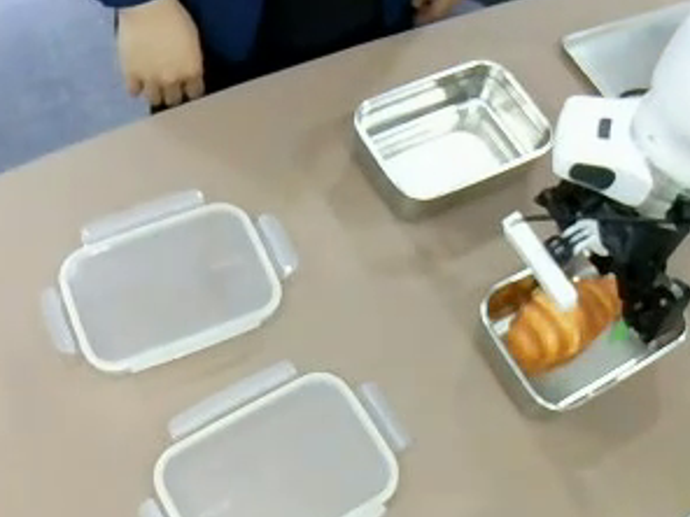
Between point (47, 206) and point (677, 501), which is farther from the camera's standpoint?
point (47, 206)

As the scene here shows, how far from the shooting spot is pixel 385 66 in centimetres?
92.0

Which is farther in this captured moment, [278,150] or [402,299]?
[278,150]

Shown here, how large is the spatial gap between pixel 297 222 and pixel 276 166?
0.223 feet

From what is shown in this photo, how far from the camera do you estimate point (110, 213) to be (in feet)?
2.598

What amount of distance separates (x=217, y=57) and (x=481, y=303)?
402 millimetres

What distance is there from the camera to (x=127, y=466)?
2.218 feet

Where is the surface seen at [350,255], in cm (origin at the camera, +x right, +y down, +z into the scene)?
(0.6, -0.4, 80.0)

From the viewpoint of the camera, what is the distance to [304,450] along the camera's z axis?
2.301ft

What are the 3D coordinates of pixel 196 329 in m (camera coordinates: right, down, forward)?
(-0.131, 0.062, 0.737)

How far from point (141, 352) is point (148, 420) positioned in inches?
2.37

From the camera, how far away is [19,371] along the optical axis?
70.6 cm

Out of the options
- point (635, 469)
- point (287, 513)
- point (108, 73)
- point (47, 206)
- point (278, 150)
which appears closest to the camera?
point (287, 513)

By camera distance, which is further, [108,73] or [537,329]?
[108,73]

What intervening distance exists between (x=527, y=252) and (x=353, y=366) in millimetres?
222

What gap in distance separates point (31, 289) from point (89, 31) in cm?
150.6

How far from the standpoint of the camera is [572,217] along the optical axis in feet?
1.921

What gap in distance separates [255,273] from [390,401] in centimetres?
16.9

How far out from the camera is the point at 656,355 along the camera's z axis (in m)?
0.722

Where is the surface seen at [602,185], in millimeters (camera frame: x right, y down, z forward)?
(176, -52, 562)

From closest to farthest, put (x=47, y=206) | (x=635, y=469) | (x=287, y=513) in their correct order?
(x=287, y=513) < (x=635, y=469) < (x=47, y=206)

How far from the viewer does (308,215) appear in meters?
0.816

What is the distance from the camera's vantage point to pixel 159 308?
0.744 m
